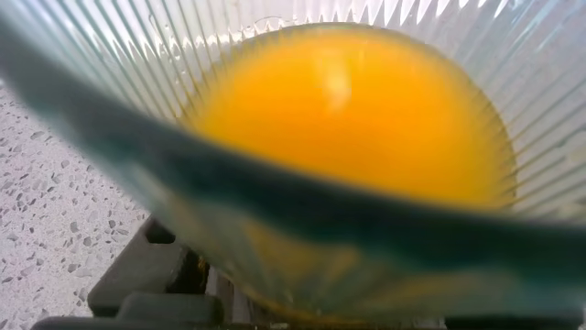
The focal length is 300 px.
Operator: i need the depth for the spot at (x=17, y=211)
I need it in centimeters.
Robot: 12.0 cm
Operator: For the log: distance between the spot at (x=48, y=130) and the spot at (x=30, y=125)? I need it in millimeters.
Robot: 11 mm
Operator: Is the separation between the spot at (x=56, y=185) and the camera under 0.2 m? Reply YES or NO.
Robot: YES
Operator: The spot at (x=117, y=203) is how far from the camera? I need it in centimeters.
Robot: 12.4 cm
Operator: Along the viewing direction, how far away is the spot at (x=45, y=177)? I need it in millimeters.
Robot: 129 mm
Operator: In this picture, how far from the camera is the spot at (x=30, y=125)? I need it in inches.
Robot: 5.7 in
